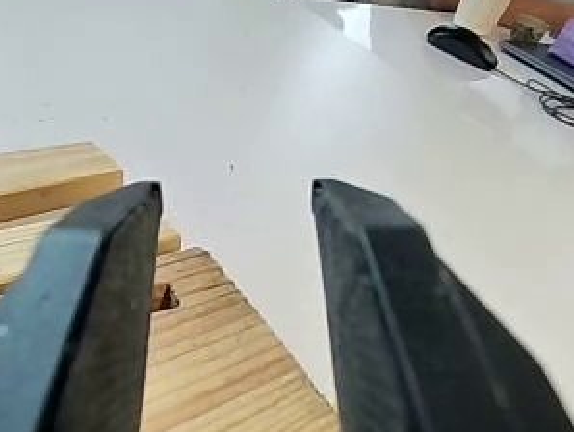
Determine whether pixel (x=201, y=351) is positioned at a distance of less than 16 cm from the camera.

no

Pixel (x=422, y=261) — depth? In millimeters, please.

71 mm

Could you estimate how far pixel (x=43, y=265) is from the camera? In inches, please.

2.7 in

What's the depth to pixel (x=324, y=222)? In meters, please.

0.089 m

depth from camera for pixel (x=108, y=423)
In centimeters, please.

6.9 cm

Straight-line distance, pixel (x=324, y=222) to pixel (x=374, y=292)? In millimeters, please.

23 mm

